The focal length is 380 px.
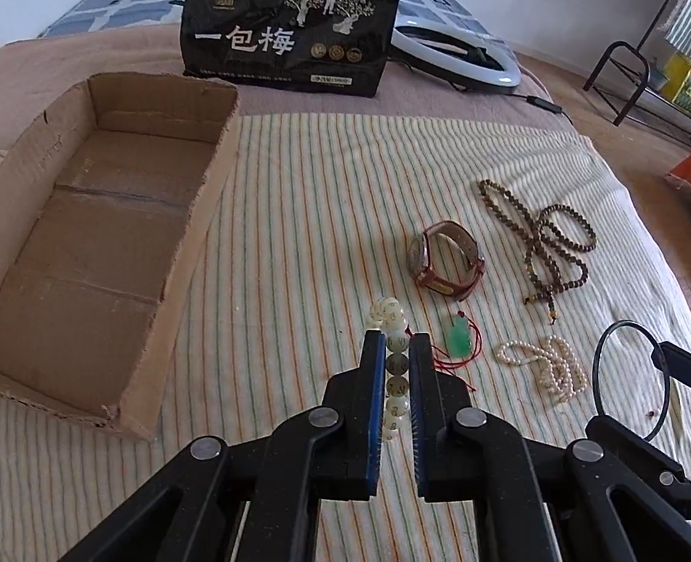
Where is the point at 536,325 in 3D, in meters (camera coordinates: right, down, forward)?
(0.152, 0.038, 0.277)

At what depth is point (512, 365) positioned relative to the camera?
0.254 meters

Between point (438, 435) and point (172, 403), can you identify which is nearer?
point (438, 435)

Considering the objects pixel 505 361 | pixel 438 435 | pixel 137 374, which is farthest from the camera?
pixel 505 361

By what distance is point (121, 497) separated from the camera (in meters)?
0.162

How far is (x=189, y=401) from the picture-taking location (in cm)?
20.1

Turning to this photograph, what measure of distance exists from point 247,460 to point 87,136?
1.136ft

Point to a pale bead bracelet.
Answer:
(393, 314)

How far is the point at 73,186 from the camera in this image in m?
0.250

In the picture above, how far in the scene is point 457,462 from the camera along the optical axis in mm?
71

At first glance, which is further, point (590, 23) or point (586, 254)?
point (590, 23)

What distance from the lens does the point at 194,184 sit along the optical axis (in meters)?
0.276

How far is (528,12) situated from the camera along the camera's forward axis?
1370mm

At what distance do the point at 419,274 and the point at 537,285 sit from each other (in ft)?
0.377

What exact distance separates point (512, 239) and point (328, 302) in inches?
7.19

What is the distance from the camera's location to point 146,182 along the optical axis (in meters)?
0.269

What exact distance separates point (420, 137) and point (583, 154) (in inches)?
10.62

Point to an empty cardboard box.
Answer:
[86, 241]

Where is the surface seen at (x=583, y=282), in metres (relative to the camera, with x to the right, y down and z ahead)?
(0.215, 0.005, 0.295)
